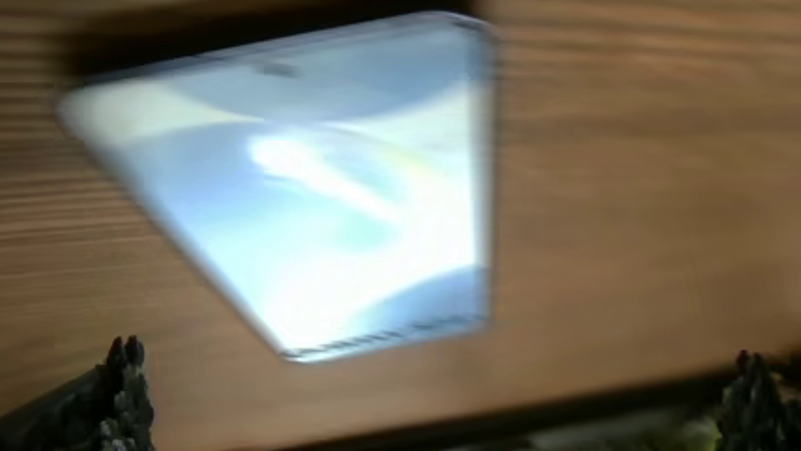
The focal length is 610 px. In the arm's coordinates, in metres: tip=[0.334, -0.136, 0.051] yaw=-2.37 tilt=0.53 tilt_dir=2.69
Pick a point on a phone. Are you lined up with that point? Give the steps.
Phone: at (291, 146)
Where the gripper would land: (391, 134)
Offset right in the image ≈ -0.021 m
Offset up in the image ≈ 0.000 m
Image right, in the arm's axes = (cos(yaw), sin(yaw)) = (cos(-2.37), sin(-2.37)) = (-0.717, -0.697)
Image up, in the arm's axes = (-sin(yaw), cos(yaw)) = (0.697, -0.717)
Move = offset right × image right + offset up × image up = -0.021 × (-0.717, -0.697) + 0.000 × (0.697, -0.717) = (0.015, 0.015) m
New position = tip + move = (0.334, -0.136) + (0.015, 0.015) = (0.349, -0.121) m
Distance to move = √(0.015² + 0.015²) = 0.021 m
Lined up (within 0.02 m)? 0.021 ≥ 0.02, so no
